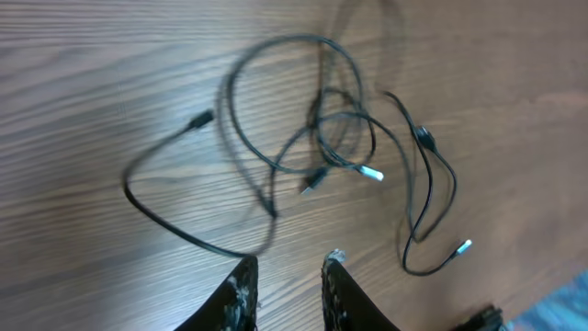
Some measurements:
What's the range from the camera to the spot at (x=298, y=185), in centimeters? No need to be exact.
The camera is 36cm from the spot at (x=298, y=185).
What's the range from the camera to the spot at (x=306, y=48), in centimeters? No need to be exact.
The camera is 35cm from the spot at (x=306, y=48).
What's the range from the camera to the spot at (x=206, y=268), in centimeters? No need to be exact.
The camera is 32cm from the spot at (x=206, y=268).
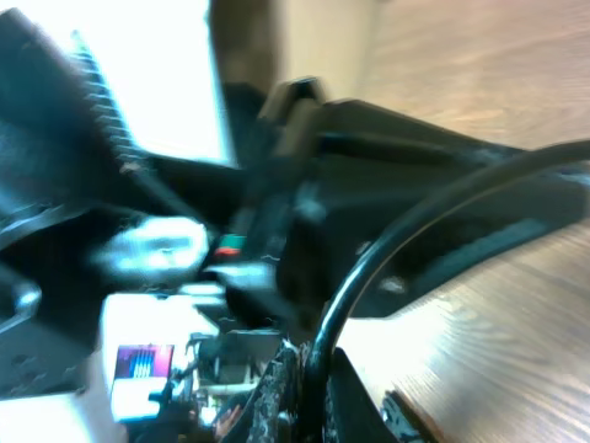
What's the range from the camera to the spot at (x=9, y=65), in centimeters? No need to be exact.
The camera is 12cm from the spot at (x=9, y=65).
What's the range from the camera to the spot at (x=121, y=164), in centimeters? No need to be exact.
The camera is 14cm from the spot at (x=121, y=164).
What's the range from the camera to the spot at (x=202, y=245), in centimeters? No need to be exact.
The camera is 15cm from the spot at (x=202, y=245).
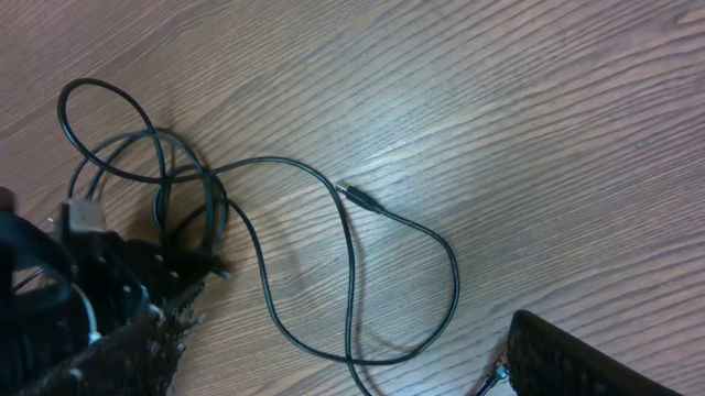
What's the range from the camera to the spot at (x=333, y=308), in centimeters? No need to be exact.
The camera is 34cm from the spot at (x=333, y=308).
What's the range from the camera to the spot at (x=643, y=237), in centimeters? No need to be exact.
The camera is 29cm from the spot at (x=643, y=237).
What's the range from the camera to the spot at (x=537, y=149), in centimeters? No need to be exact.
The camera is 30cm from the spot at (x=537, y=149).
